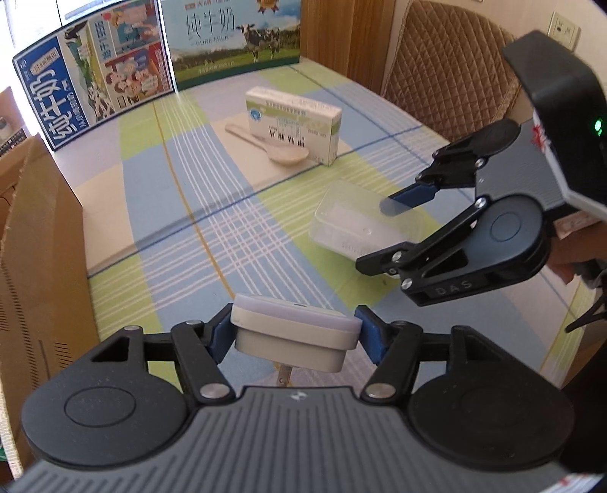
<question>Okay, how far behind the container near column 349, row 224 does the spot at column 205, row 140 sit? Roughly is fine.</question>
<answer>about 15 cm</answer>
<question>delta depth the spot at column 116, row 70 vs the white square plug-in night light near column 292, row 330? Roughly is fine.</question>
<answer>about 24 cm</answer>
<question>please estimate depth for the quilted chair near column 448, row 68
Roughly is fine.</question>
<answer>about 64 cm</answer>
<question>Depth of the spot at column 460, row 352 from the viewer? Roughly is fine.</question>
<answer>about 7 cm</answer>
